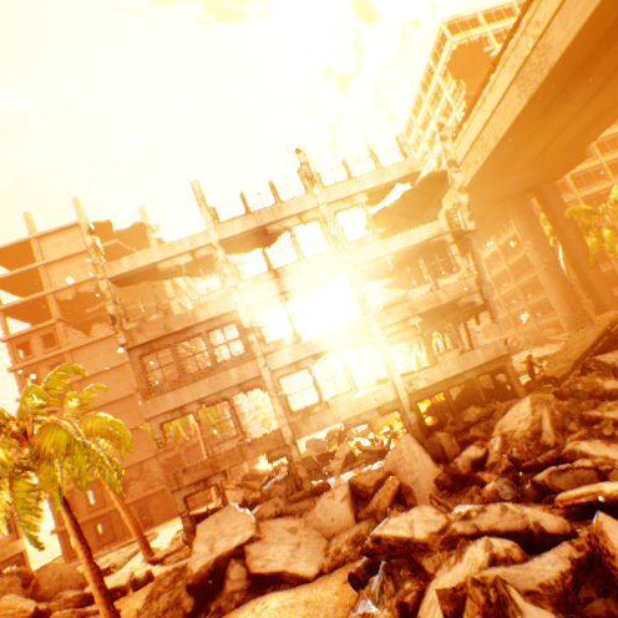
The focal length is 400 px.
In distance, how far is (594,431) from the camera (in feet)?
29.3

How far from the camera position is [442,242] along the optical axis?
18.2 metres

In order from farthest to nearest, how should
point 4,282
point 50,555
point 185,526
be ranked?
point 50,555 → point 4,282 → point 185,526

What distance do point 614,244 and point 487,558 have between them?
35.7 m

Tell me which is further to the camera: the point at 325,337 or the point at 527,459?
the point at 325,337

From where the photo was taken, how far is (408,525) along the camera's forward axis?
26.1ft

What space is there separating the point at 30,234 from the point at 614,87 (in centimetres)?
5103

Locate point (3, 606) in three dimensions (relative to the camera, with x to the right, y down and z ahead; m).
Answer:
(-10.79, 10.55, 13.99)

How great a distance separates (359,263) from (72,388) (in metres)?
34.0

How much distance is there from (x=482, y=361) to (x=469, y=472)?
19.7 feet

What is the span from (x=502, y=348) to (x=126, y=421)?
34.6m

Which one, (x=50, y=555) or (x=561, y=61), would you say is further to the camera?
(x=50, y=555)

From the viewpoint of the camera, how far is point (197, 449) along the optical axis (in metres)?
46.9

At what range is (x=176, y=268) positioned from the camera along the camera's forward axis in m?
17.8

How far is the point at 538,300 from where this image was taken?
50025 mm

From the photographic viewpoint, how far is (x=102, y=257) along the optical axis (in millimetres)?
17930

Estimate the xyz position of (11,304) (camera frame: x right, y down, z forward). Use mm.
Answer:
(-28932, -264, 40477)

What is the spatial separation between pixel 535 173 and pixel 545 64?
13.8 meters

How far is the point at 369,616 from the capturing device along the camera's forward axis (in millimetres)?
7334

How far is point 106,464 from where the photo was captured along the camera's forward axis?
463 inches

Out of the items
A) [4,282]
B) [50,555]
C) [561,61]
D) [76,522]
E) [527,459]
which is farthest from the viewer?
[50,555]

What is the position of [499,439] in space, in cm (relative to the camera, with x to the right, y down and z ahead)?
(604, 415, 1212)

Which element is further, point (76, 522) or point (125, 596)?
point (125, 596)
